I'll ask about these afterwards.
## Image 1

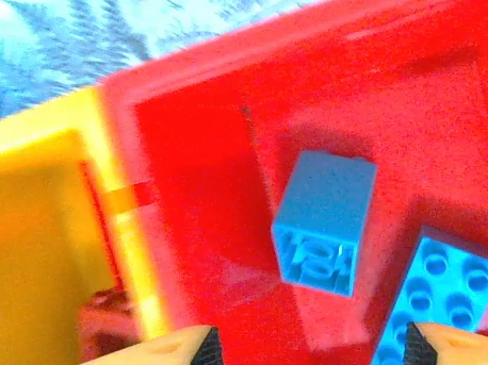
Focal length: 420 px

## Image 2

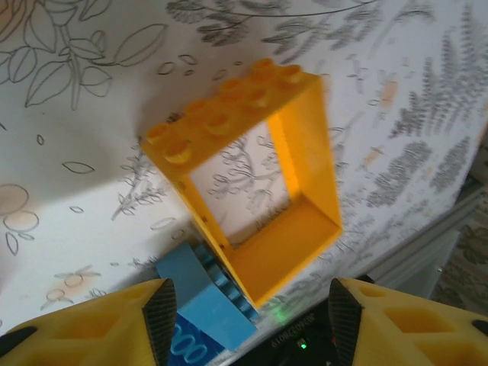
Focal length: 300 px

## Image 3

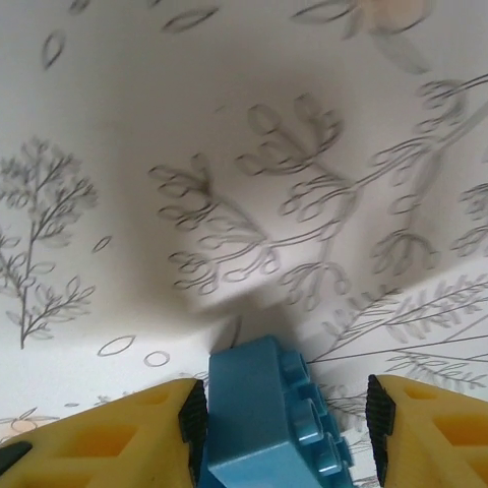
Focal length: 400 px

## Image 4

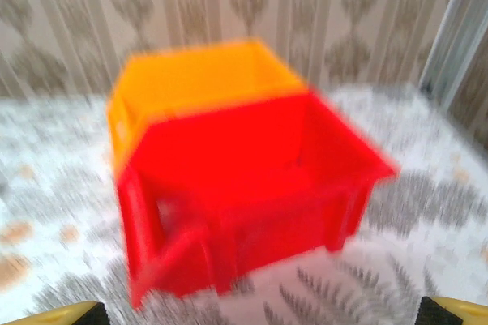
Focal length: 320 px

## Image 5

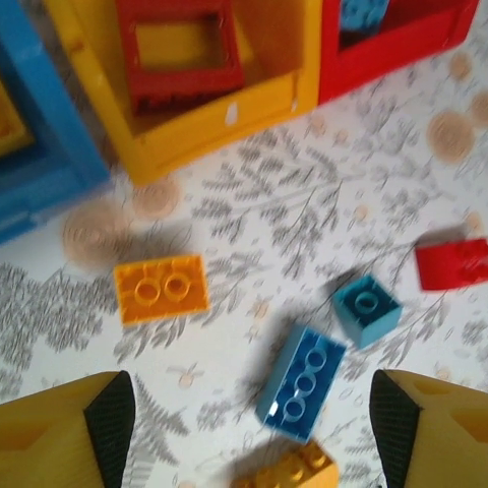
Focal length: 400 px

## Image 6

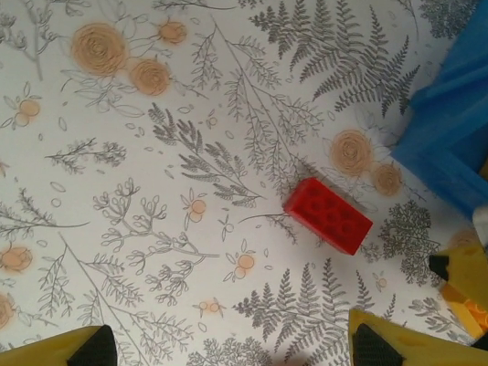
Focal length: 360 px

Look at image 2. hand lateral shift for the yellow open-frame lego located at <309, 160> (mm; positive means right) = 28
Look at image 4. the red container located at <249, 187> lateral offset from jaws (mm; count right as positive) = -8
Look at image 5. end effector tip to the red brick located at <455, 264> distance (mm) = 229
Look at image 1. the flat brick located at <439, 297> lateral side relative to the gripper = right
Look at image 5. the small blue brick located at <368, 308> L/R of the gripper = right
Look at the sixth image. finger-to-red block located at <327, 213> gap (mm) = 201
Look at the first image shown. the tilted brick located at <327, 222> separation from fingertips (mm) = 61
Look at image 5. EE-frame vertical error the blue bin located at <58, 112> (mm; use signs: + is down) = -52
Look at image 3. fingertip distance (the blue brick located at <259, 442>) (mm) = 12
